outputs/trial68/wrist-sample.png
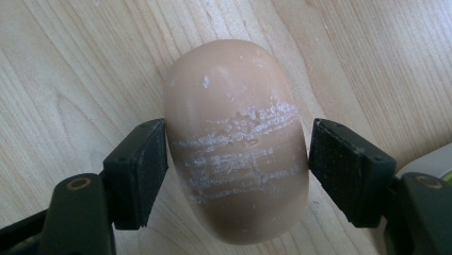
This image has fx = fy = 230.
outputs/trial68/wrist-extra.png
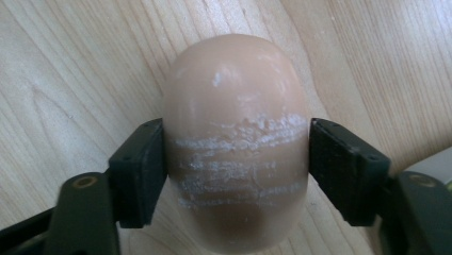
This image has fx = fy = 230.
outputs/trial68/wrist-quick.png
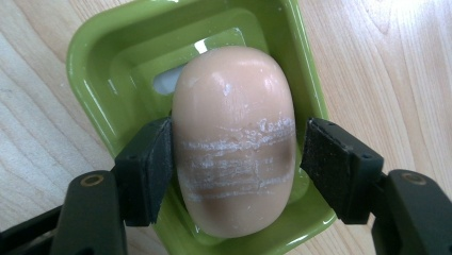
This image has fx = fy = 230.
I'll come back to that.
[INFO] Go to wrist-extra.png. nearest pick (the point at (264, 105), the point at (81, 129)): The point at (264, 105).
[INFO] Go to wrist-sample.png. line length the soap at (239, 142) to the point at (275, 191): 2.2cm.
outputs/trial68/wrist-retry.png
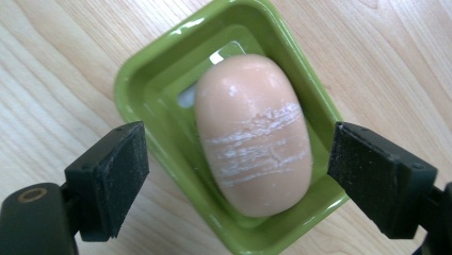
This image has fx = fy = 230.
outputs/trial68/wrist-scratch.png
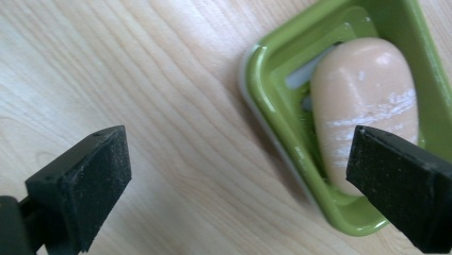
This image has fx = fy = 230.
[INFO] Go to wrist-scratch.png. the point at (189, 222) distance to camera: 15.9cm.
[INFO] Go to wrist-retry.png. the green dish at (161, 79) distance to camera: 13.1cm.
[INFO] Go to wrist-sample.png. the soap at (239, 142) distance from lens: 7.8cm.
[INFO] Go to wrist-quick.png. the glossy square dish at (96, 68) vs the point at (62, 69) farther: The point at (62, 69).
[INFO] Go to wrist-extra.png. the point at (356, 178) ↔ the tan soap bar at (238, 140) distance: 3.6cm.
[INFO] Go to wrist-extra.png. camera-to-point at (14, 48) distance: 9.4cm.
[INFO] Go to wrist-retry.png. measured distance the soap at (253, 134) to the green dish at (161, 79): 6.0cm.
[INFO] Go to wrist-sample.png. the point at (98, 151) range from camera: 11.2cm.
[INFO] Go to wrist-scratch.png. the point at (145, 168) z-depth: 14.9cm.
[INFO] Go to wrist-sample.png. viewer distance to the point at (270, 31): 11.5cm.
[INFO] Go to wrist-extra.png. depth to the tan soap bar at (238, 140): 7.3cm.
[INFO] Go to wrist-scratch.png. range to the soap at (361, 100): 11.7cm.
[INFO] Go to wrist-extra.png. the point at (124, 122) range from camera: 10.3cm.
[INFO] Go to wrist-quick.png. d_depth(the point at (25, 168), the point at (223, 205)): 2.8cm.
